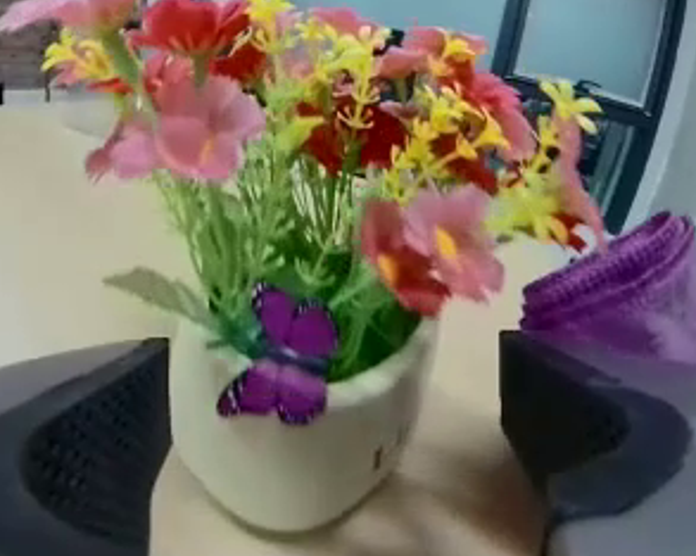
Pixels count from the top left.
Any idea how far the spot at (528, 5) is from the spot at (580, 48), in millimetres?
403 millimetres.
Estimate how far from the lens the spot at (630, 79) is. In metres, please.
1.530 metres.
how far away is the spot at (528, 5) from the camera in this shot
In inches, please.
60.8 inches.
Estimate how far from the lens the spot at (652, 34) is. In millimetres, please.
1350 millimetres.
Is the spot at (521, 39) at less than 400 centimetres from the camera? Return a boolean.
True
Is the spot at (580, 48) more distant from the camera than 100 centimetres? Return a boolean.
True
